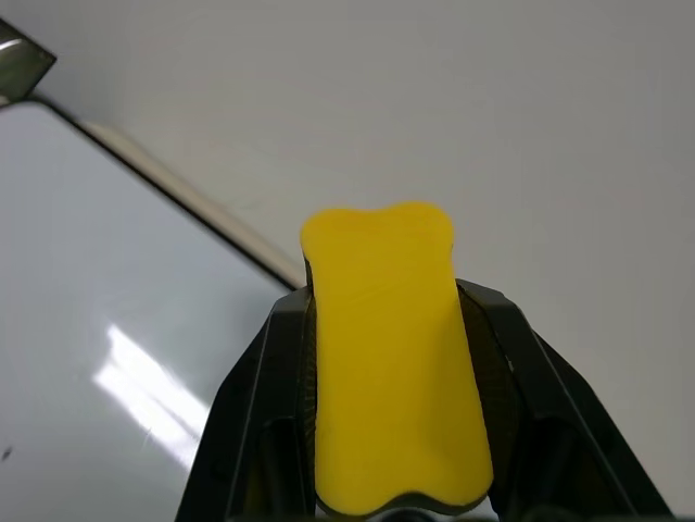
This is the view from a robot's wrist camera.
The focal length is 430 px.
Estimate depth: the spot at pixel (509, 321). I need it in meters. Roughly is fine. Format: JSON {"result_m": 0.08}
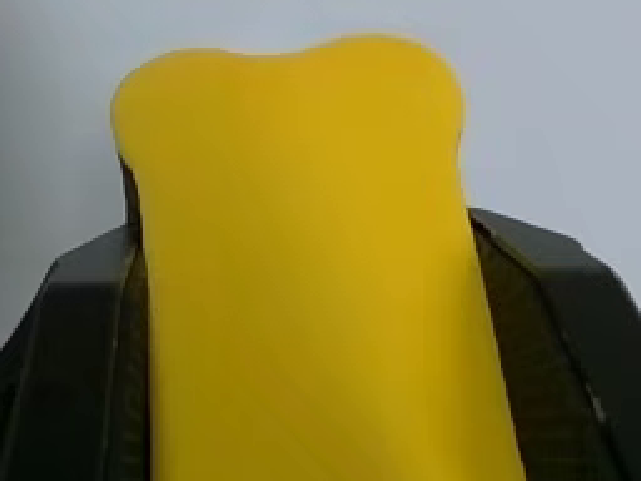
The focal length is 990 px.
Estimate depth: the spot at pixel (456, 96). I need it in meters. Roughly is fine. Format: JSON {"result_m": 0.10}
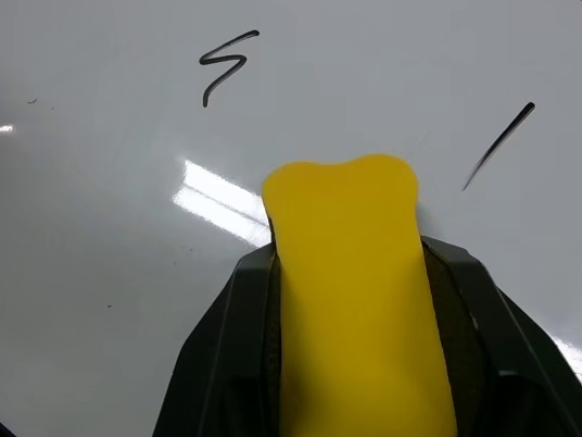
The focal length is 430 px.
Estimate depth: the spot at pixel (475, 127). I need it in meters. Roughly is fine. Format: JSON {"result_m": 0.12}
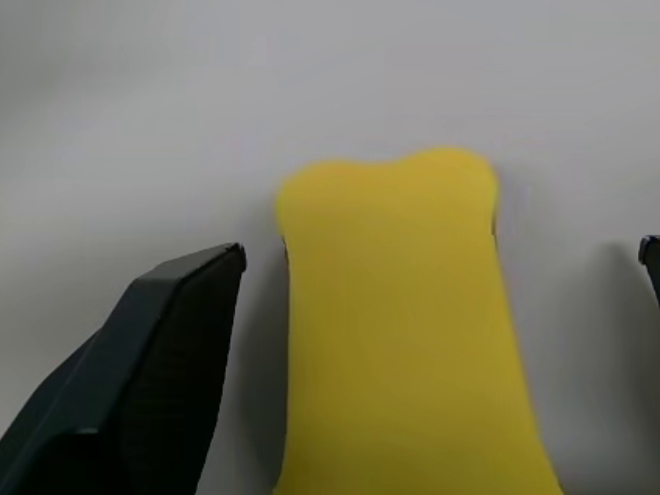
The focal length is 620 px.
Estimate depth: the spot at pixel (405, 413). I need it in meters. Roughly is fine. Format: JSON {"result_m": 0.09}
